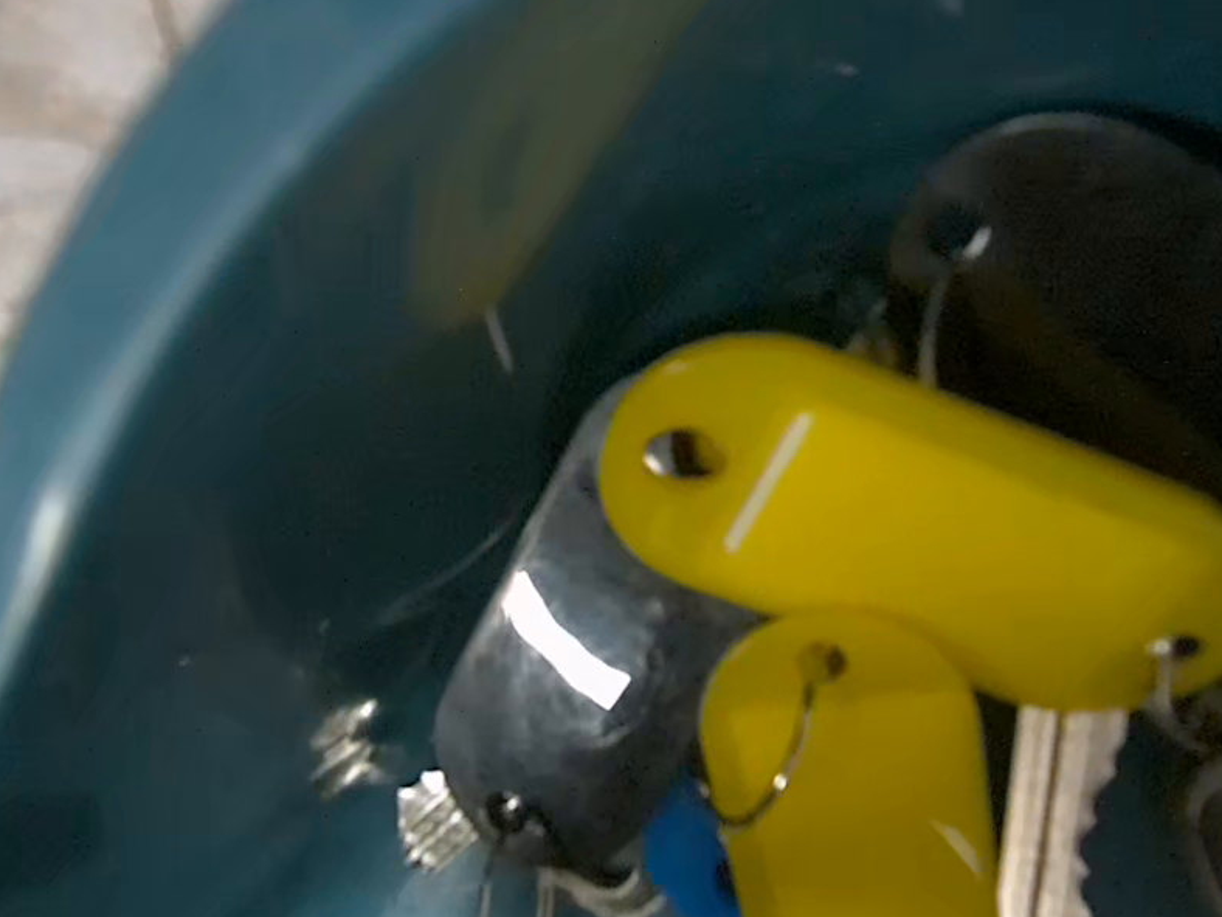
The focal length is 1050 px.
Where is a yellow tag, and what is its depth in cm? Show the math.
Position in the image: (800, 481)
Opposite edges: (903, 618), (977, 406)
Span in the image = √((977 - 903)² + (618 - 406)²) = 225 px
Real span ≈ 1.6 cm
Depth = focal length × real span / span in the image = 1050 × 1.6 / 225 = 7.5 cm
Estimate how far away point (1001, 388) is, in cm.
7.4
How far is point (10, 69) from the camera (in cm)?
11.0
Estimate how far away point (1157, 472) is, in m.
0.072
